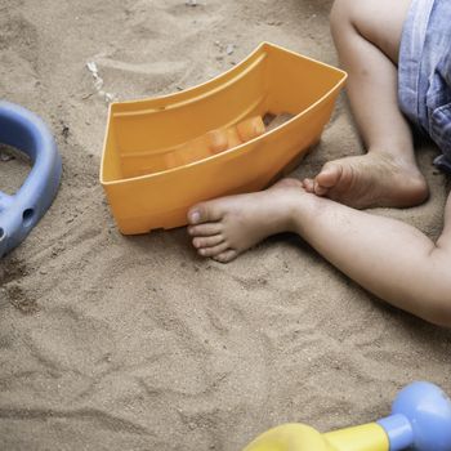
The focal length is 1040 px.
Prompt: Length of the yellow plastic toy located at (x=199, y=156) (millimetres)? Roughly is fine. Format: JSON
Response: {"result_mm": 260}

